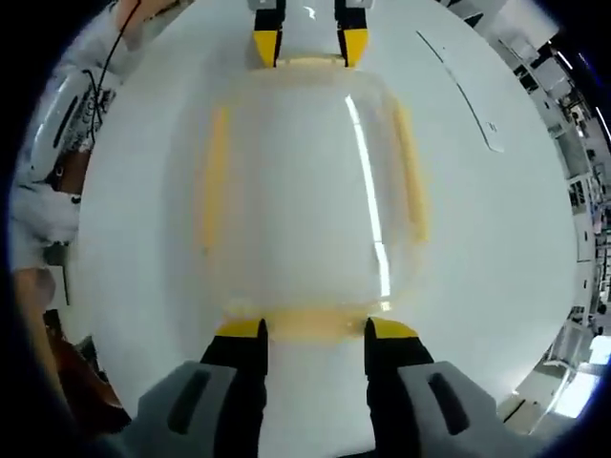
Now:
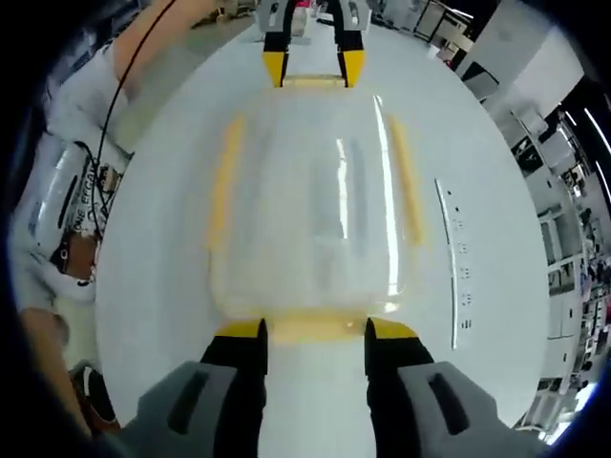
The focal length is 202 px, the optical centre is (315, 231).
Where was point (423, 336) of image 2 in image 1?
[444, 105]
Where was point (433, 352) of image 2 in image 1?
[465, 128]
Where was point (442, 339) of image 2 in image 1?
[467, 119]
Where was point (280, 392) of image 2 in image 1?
[288, 138]
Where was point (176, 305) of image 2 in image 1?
[173, 98]
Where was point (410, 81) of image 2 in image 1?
out of view
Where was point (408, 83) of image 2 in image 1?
out of view
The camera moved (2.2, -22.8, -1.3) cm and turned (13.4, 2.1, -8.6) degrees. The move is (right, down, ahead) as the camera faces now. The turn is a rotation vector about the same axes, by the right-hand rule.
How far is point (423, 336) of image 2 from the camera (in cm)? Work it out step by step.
Same point in image 1: (444, 105)
Lens distortion: too large to triangulate
Depth ≈ 22.0 cm
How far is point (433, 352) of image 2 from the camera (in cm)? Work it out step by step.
Same point in image 1: (465, 128)
Lens distortion: too large to triangulate
Depth ≈ 21.3 cm
